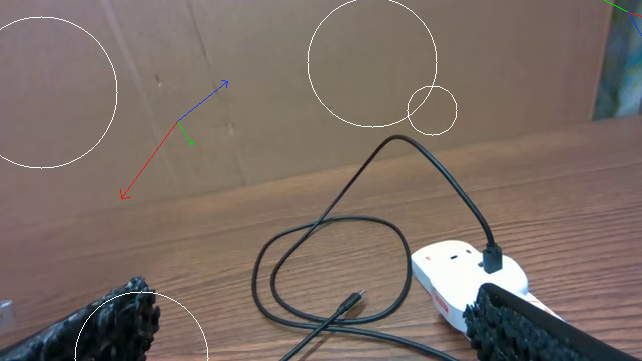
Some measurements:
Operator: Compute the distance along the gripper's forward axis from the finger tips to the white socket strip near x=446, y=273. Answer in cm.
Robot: About 14.2 cm.
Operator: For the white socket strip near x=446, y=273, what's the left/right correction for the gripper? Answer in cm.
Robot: 10.6 cm right.
